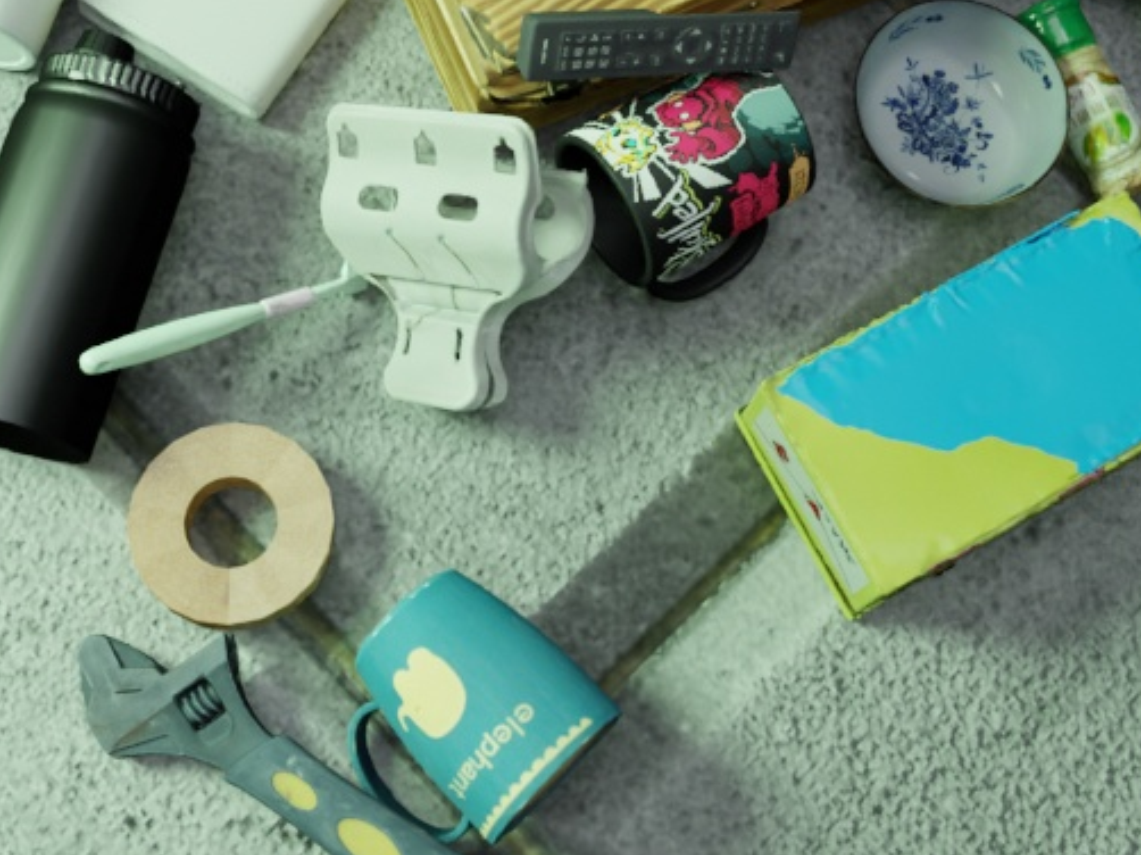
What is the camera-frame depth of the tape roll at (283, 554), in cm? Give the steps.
Opposite edges: (126, 523), (335, 523)
Real size across the line of sight ≈ 9.8 cm
Size in the image = 335 − 126 = 209 px
Focal length ≈ 2090 px
Depth = focal length × real size / size in the image = 2090 × 9.8 / 209 = 98.0 cm
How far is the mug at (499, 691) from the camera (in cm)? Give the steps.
Opposite edges: (373, 628), (543, 793)
Real size across the line of sight ≈ 10.7 cm
Size in the image = √((543 − 373)² + (793 − 628)²) = 237 px
Depth = focal length × real size / size in the image = 2090 × 10.7 / 237 = 94.4 cm
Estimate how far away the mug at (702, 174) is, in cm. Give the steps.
Opposite edges: (591, 238), (813, 146)
Real size across the line of sight ≈ 11.8 cm
Size in the image = √((813 − 591)² + (238 − 146)²) = 240 px
Depth = focal length × real size / size in the image = 2090 × 11.8 / 240 = 102.8 cm
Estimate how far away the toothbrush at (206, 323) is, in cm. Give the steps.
Opposite edges: (79, 367), (365, 278)
Real size across the line of sight ≈ 14.1 cm
Size in the image = √((365 − 79)² + (367 − 278)²) = 300 px
Depth = focal length × real size / size in the image = 2090 × 14.1 / 300 = 98.2 cm
